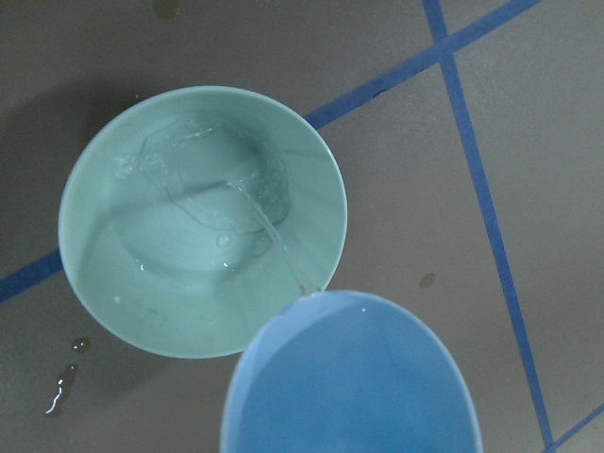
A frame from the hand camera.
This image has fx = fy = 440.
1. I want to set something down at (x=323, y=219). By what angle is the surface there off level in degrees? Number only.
66
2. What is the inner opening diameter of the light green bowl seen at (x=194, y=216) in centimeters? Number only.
11.1
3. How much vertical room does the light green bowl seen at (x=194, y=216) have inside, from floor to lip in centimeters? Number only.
4.2
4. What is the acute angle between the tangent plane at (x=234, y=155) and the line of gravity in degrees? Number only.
69
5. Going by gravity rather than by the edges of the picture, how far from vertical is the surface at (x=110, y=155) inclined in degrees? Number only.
18
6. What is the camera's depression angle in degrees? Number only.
63
